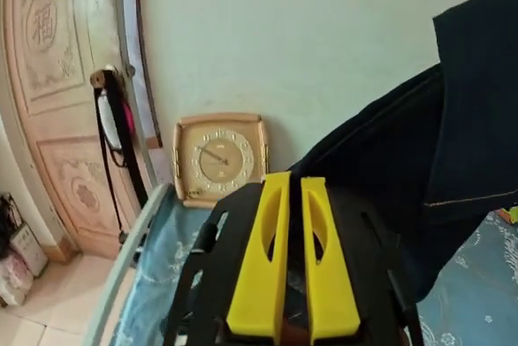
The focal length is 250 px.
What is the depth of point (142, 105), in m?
1.106
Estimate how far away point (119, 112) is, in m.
0.972
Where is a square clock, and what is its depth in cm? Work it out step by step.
Pixel: (220, 159)
Edges: (172, 163), (269, 157)
Size in pixels = sqrt((269 - 172)^2 + (163 - 157)^2) = 97 px
Actual size ≈ 49.3 cm
Distance from the camera = focal length * actual size / size in pixels = 250 * 49.3 / 97 = 127.1 cm
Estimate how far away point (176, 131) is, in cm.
111.9
